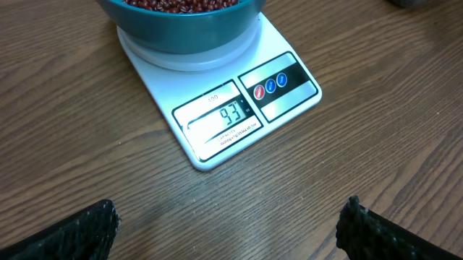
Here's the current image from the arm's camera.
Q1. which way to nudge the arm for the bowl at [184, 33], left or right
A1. Should be left.

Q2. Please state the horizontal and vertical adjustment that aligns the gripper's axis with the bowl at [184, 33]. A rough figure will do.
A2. Go 3 cm to the left and 6 cm up.

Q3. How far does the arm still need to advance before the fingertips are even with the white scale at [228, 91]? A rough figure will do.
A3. The white scale at [228, 91] is 15 cm ahead.

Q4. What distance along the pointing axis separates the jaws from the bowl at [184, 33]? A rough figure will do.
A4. About 11 cm, forward only.

